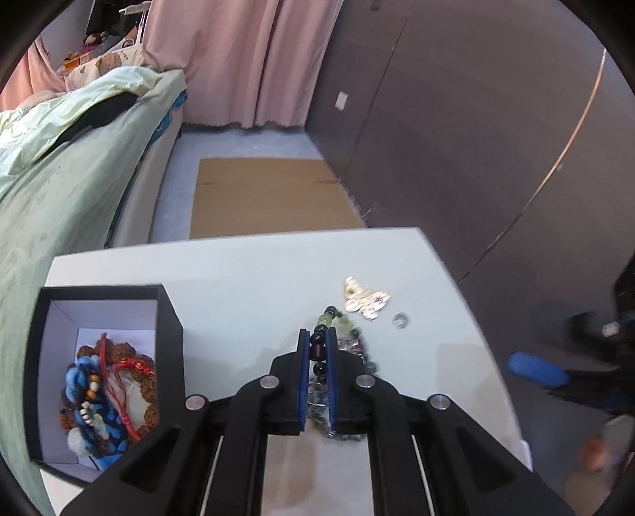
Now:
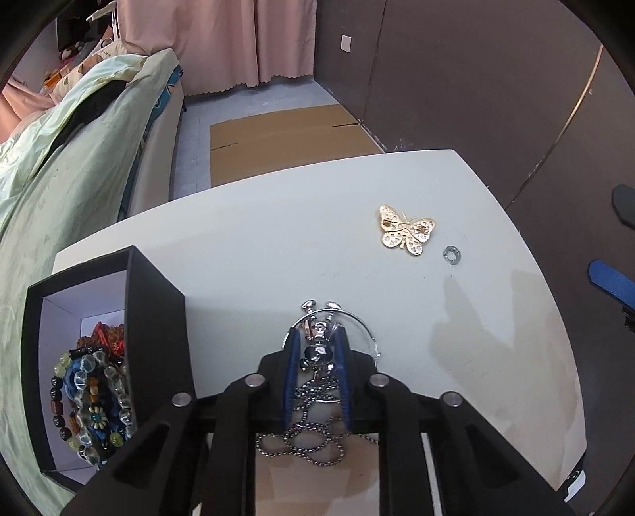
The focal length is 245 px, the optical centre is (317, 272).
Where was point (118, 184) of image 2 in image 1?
[113, 201]
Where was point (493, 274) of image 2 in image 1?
[435, 337]
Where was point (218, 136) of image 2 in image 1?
[205, 172]
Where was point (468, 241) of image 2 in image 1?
[416, 309]
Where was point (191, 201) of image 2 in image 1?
[193, 246]
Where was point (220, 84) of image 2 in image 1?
[217, 118]
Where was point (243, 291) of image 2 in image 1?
[233, 332]
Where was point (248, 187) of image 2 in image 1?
[242, 245]
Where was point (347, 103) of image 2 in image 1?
[331, 160]
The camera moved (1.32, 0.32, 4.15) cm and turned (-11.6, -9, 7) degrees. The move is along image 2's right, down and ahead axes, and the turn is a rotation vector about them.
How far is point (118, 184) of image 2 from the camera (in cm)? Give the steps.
Match in image 1: (113, 201)
Lens distortion: too large to triangulate
Estimated depth ≈ 31.1 cm
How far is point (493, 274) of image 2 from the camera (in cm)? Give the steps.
Match in image 1: (435, 337)
Lens distortion: too large to triangulate
Estimated depth ≈ 15.0 cm
